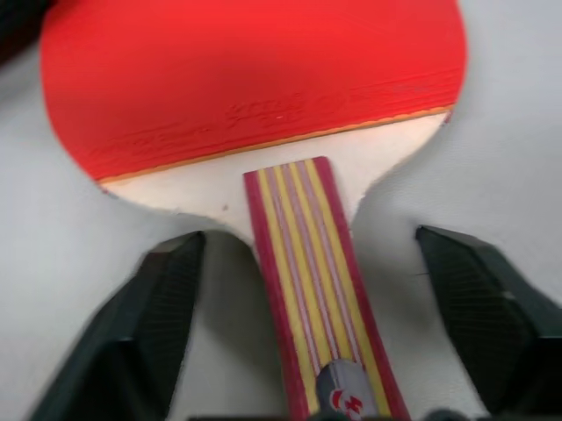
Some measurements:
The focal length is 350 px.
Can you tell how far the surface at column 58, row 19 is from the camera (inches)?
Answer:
approximately 4.9 in
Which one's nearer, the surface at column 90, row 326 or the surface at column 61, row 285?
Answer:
the surface at column 90, row 326
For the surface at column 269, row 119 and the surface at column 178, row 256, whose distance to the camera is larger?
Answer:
the surface at column 269, row 119
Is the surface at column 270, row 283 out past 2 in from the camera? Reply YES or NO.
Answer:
YES
